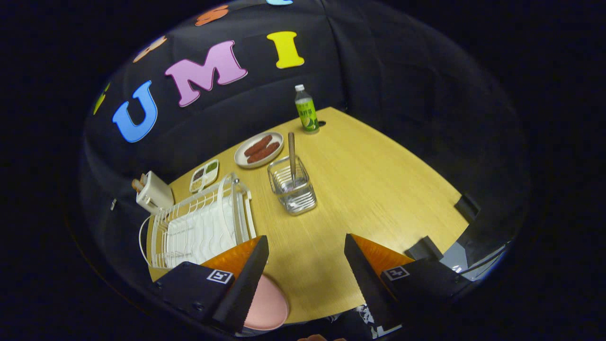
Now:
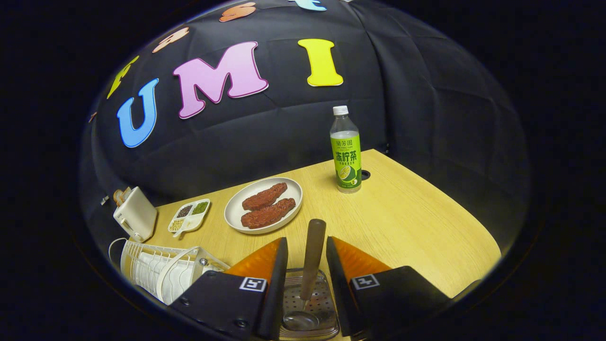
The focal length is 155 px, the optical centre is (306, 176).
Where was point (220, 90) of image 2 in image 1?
[211, 81]
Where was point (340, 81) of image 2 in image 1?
[302, 62]
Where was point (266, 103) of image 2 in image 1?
[247, 85]
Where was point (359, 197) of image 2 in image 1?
[318, 136]
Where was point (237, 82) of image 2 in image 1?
[223, 73]
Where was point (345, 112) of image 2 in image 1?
[302, 88]
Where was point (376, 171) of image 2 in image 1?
[330, 121]
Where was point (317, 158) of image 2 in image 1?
[289, 117]
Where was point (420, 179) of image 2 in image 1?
[359, 124]
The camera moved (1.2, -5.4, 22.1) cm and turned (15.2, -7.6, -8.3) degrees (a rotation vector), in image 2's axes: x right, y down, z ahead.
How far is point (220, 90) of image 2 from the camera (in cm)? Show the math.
Match in image 1: (211, 81)
Lens distortion: too large to triangulate
Estimated depth ≈ 39.7 cm
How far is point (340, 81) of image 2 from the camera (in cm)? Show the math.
Match in image 1: (302, 62)
Lens distortion: too large to triangulate
Estimated depth ≈ 50.9 cm
